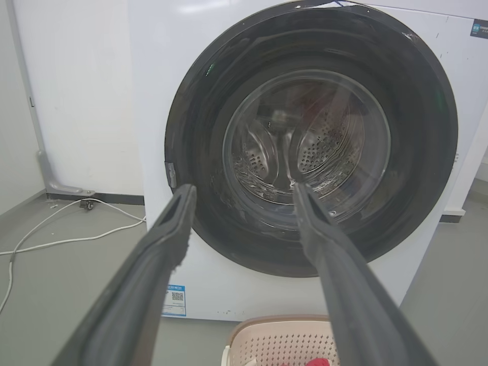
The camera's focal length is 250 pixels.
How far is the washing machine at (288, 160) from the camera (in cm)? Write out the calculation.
True size ≈ 59.0 cm
Endpoints: (141, 160), (462, 160)
Size in the image = 462 - 141 = 321 px
Distance from the camera = focal length × true size / size in the image = 250 × 59.0 / 321 = 46.0 cm
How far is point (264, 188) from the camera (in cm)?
53.6
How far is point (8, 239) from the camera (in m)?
0.89
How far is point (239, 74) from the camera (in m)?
0.38
